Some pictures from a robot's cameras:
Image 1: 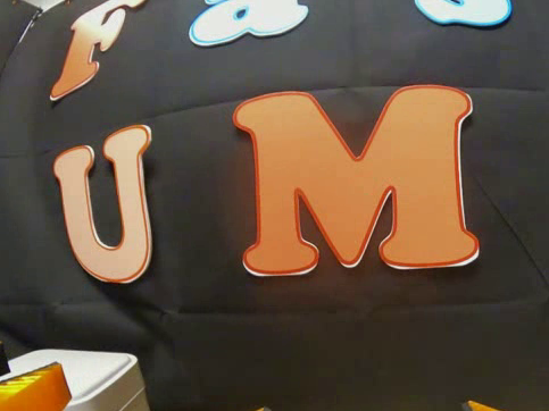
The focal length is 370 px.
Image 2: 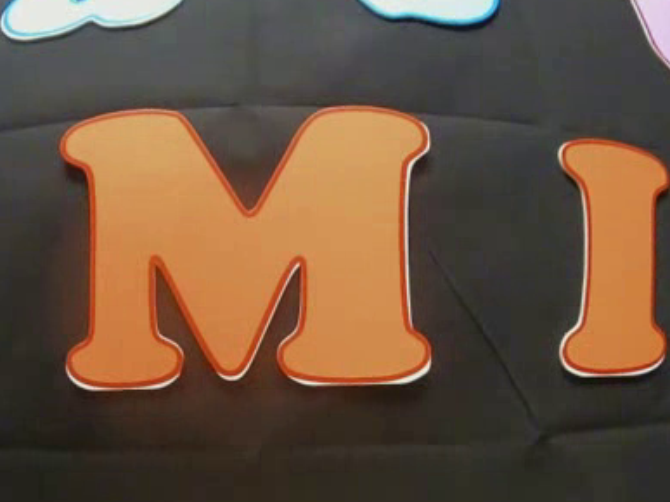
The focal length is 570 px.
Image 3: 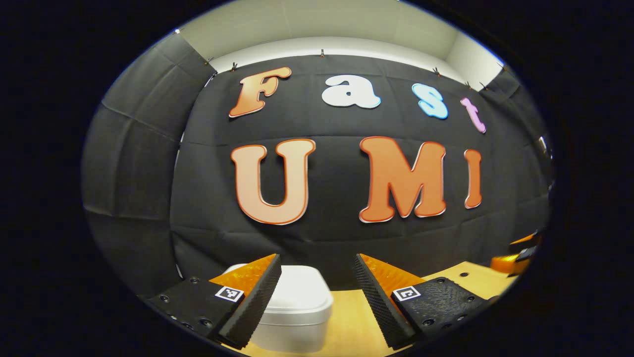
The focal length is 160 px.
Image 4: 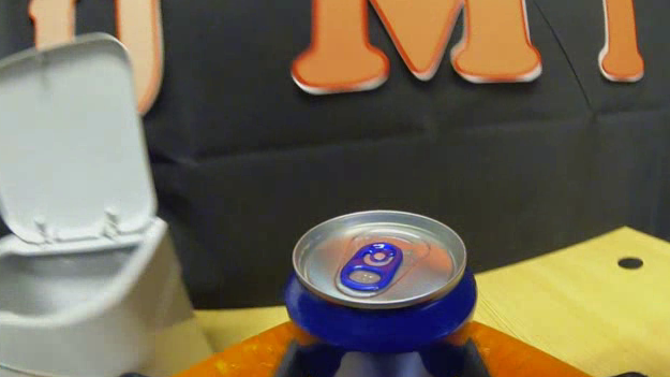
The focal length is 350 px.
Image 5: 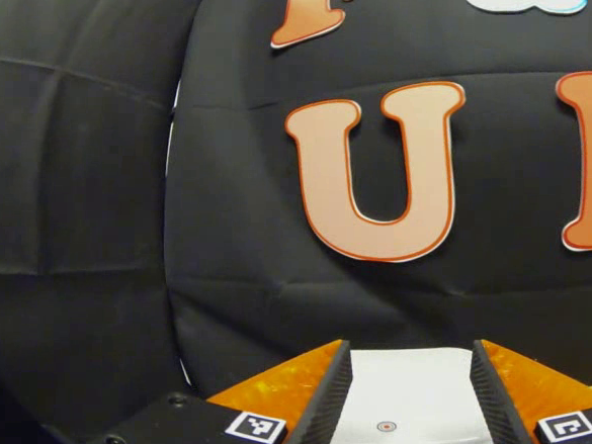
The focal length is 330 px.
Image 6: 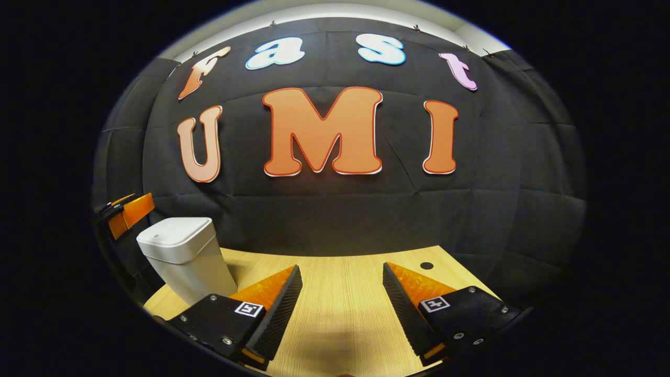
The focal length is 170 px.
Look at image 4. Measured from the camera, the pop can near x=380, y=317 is 9.2 cm away.
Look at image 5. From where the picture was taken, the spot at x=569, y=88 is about 33.5 cm away.
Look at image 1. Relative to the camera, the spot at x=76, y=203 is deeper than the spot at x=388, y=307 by 23.6 cm.
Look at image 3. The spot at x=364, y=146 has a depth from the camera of 52.8 cm.
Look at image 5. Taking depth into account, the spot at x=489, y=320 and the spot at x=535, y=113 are 41.3 cm apart.
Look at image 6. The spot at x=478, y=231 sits 84.3 cm from the camera.
